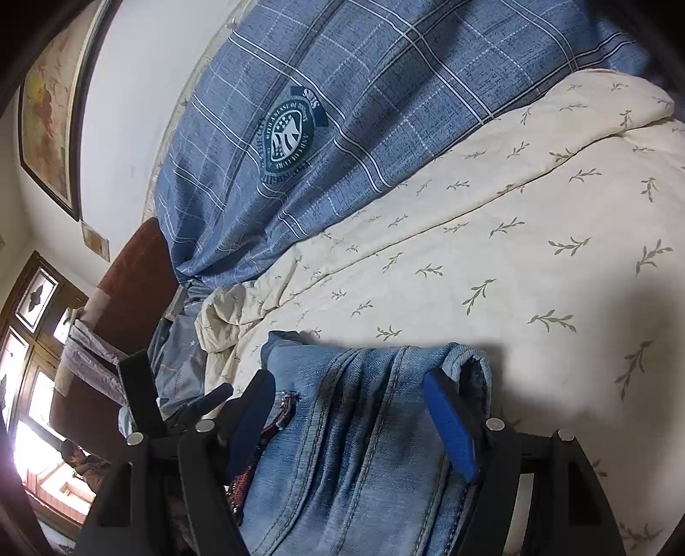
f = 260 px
Need the closer of the point at <367, 212> and the point at <212, 331> to the camera.
A) the point at <367, 212>
B) the point at <212, 331>
A
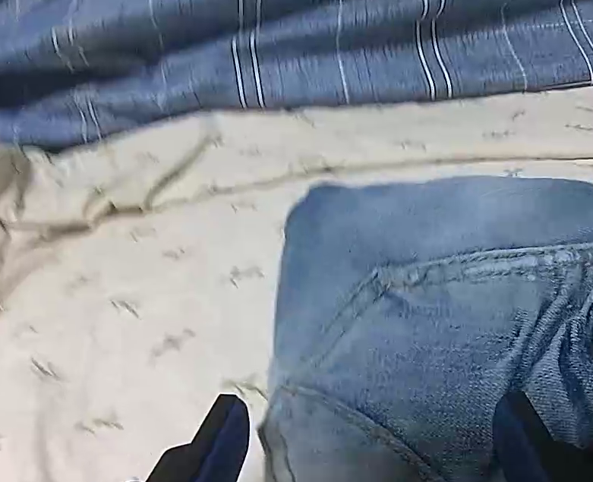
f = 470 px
Need the closer of the point at <342, 105> and the point at <144, 213> to the camera.
A) the point at <342, 105>
B) the point at <144, 213>
B
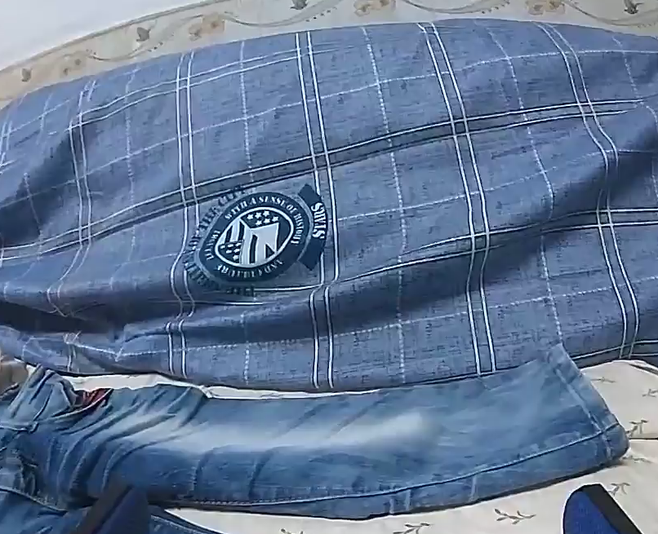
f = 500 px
Need the closer of the point at <404, 399> and the point at <147, 172> to the camera.
A) the point at <404, 399>
B) the point at <147, 172>
A
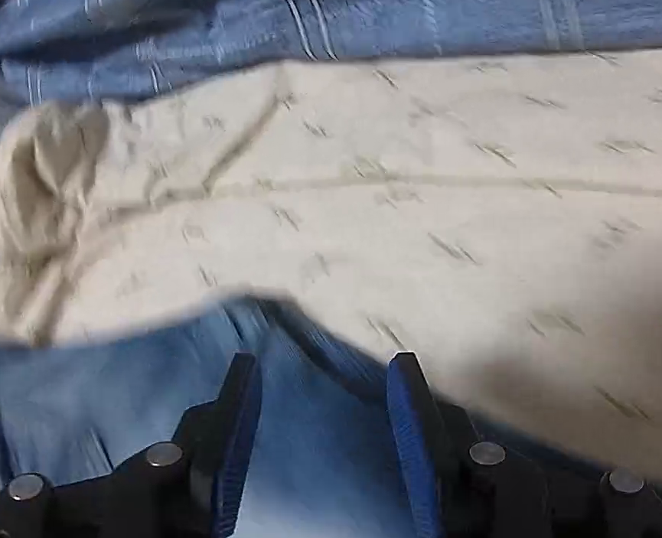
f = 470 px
Need the closer of the point at <113, 256> and the point at <636, 345> to the camera.
A) the point at <113, 256>
B) the point at <636, 345>
B
